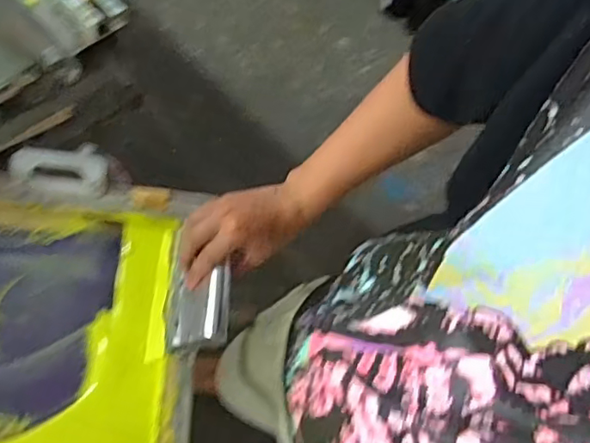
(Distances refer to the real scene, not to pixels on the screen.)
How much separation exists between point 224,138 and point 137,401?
4.121ft

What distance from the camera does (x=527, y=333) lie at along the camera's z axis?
269mm

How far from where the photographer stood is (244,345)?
28.53 inches

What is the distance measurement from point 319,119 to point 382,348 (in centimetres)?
153.0

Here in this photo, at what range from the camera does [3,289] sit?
0.672 m

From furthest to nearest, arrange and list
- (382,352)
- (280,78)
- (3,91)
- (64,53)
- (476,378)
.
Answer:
(280,78) > (64,53) > (3,91) > (382,352) > (476,378)

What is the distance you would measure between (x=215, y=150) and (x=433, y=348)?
1577 millimetres

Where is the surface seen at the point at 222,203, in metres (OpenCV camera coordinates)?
(-0.079, -0.020, 0.586)

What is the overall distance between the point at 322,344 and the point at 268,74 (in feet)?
4.758

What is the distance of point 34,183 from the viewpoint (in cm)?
67.9

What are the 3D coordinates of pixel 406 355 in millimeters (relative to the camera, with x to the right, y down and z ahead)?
(62, 78, 350)

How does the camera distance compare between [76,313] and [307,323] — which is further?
[76,313]

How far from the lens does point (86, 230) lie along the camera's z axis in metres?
0.721

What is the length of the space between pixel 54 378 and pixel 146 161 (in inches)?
49.11

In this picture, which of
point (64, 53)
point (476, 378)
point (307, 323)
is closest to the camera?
point (476, 378)

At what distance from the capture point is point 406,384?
34.0cm

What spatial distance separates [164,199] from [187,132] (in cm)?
107.0

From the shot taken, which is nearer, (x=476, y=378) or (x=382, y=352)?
(x=476, y=378)

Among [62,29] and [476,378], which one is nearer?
[476,378]

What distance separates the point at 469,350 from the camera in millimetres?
318

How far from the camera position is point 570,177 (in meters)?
0.246

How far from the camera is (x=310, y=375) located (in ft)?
1.407

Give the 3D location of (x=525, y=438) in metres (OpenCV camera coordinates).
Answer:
(0.099, 0.095, 0.277)
